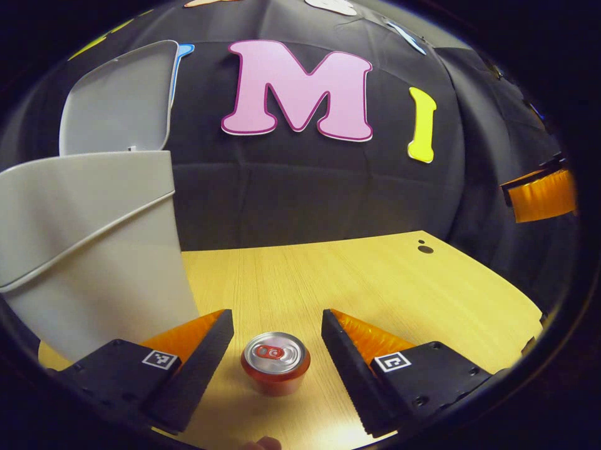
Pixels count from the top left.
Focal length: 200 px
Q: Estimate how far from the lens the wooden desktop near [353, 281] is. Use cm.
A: 42.4
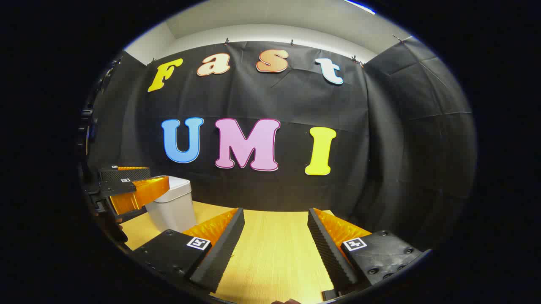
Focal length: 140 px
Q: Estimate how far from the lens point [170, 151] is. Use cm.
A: 70.8
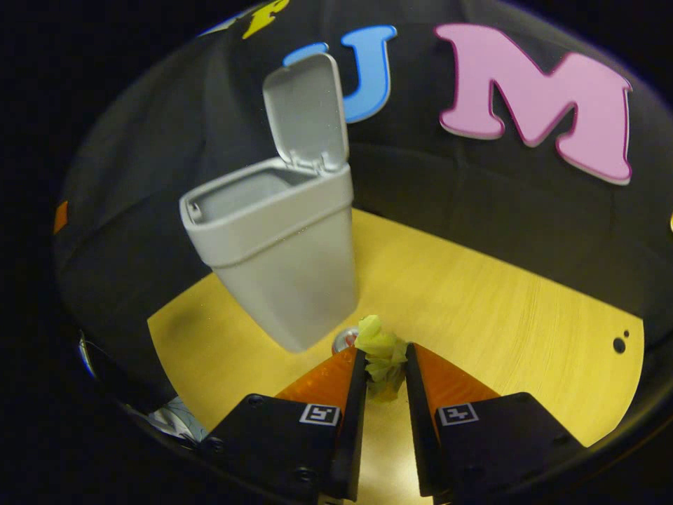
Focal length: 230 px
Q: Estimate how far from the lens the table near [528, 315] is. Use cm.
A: 31.9
